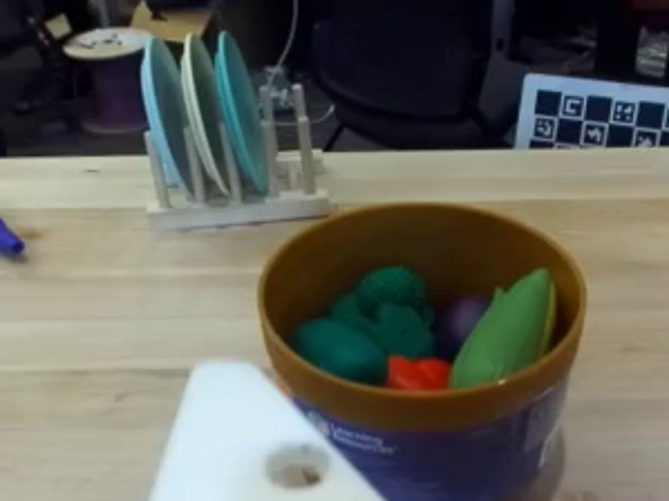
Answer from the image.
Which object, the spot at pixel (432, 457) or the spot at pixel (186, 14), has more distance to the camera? the spot at pixel (186, 14)
